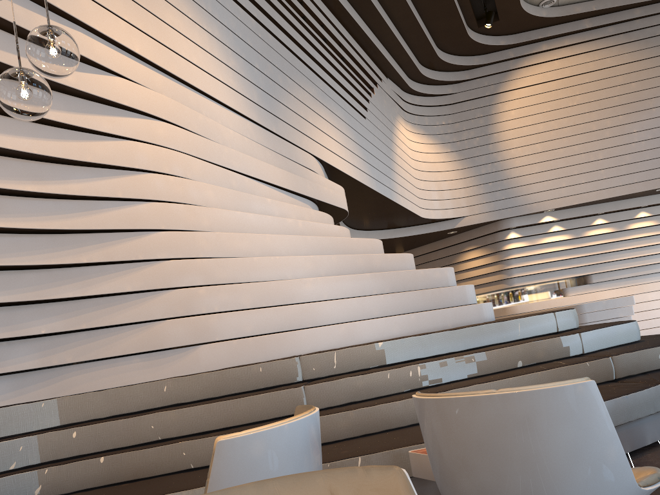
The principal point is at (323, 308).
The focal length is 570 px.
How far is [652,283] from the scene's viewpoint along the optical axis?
11.5m

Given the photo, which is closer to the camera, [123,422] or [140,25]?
[123,422]

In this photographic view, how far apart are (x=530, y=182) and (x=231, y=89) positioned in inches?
298

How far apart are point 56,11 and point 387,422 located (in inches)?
114

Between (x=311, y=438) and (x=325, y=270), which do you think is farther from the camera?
(x=325, y=270)

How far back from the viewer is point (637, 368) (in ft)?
13.1

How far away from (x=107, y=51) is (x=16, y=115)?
1642 mm

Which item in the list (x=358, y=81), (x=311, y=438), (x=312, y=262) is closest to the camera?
(x=311, y=438)

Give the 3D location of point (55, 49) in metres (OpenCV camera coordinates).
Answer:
(-0.88, -0.85, 1.87)

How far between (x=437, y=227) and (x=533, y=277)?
225 centimetres

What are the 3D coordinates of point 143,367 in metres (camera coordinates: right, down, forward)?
(-1.07, 0.35, 3.38)

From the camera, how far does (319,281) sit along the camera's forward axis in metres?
4.09

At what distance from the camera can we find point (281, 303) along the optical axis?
3.88 m

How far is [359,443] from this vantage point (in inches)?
125

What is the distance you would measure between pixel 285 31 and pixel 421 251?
23.9ft

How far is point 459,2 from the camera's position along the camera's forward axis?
9046 mm

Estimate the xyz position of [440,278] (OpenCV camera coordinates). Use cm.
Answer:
(99, -26, 482)

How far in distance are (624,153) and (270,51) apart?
25.2ft

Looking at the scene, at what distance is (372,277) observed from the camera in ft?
14.4

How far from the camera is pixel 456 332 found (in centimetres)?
411

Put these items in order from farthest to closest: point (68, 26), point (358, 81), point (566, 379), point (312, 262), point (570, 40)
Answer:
1. point (570, 40)
2. point (358, 81)
3. point (312, 262)
4. point (566, 379)
5. point (68, 26)

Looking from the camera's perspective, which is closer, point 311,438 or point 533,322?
point 311,438

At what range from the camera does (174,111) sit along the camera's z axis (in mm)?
3716
